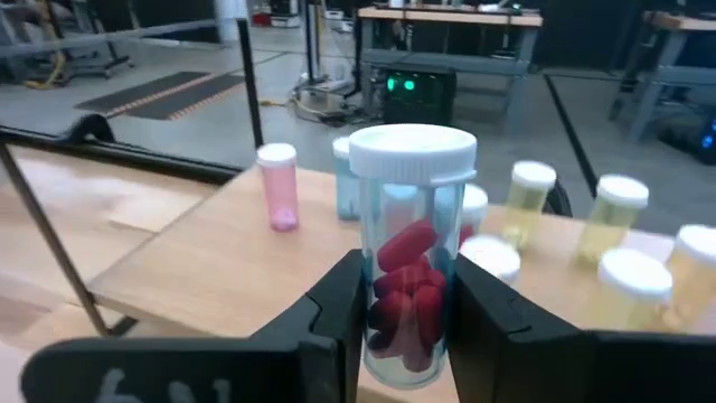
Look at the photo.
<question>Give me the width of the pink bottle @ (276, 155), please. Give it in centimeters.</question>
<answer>2.2 cm.</answer>
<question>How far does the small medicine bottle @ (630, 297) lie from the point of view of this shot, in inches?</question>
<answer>6.1 in.</answer>
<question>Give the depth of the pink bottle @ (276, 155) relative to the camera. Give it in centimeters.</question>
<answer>25.1 cm.</answer>
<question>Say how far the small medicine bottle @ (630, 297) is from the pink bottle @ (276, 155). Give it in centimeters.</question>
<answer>21.2 cm.</answer>
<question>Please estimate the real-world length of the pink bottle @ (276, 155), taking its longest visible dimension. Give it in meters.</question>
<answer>0.066 m.</answer>
